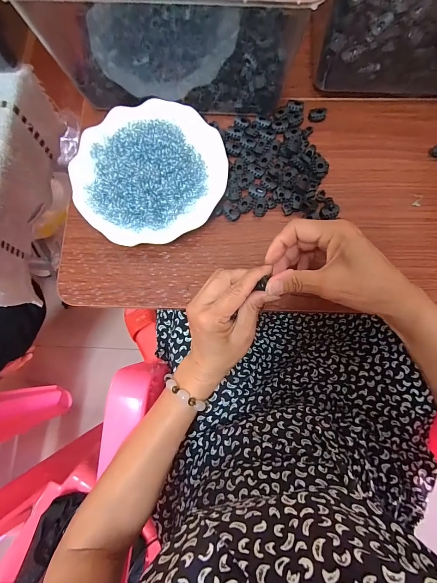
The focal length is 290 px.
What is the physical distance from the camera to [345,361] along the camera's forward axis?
0.454 m

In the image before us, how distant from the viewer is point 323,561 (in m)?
0.188

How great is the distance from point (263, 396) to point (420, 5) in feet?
1.610

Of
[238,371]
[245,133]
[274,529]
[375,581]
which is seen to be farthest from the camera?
[238,371]

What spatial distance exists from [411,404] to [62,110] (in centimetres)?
77.3

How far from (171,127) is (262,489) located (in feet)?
1.400

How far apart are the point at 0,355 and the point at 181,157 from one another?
46.5 centimetres

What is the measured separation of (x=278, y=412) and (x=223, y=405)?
3.05 inches

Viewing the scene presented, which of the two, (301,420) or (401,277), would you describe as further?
(301,420)

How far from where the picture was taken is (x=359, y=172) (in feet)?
1.199

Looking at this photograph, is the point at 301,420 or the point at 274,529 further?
the point at 301,420

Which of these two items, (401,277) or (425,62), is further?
(425,62)

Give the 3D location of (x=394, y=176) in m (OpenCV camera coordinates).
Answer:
(0.222, -0.145, 0.363)

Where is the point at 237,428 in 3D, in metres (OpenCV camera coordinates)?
(0.025, 0.179, 0.374)

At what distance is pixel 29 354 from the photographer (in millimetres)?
816

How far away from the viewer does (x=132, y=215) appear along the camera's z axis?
330 millimetres

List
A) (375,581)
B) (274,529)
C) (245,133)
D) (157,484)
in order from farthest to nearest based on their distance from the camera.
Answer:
(245,133) → (157,484) → (274,529) → (375,581)

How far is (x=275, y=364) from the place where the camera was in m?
0.492

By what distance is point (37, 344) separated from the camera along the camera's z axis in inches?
32.36

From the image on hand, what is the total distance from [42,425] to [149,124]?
870 mm

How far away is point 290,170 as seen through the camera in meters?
0.355

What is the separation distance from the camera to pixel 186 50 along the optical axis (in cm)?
38.4

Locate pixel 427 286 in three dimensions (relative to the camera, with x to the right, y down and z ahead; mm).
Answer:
(238, -6, 327)
